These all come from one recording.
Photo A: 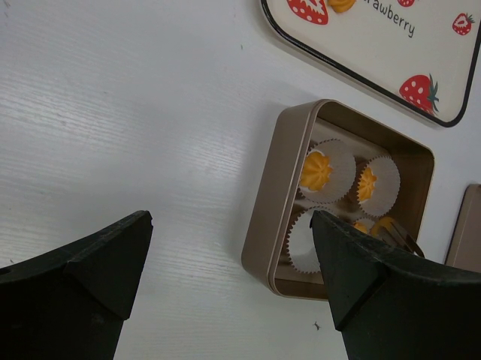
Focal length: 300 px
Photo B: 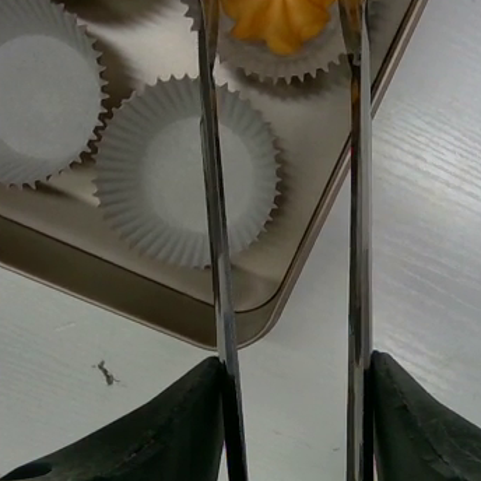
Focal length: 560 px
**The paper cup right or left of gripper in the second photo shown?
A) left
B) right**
A)

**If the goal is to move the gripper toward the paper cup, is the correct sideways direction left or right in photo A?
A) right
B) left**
A)

